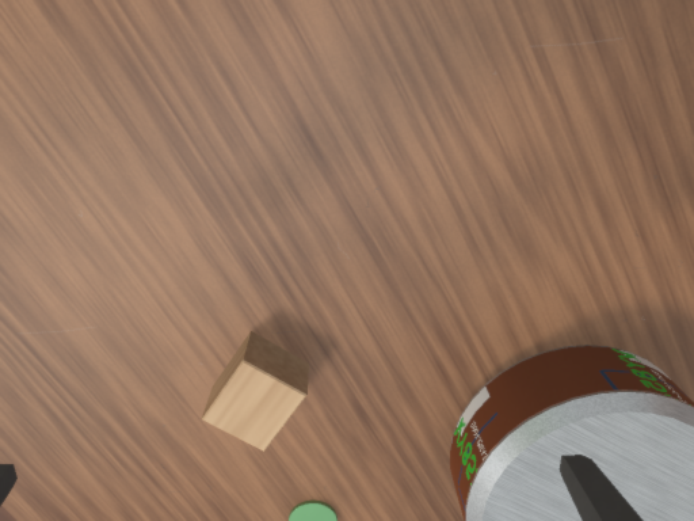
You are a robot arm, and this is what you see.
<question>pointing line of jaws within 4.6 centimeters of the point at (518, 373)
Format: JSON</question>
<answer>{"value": false}</answer>
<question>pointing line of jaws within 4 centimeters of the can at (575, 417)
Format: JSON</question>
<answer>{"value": false}</answer>
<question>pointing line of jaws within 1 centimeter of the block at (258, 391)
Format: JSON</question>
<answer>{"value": false}</answer>
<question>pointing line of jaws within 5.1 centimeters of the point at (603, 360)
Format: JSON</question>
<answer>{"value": false}</answer>
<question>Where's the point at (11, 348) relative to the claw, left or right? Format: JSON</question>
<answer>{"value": "left"}</answer>
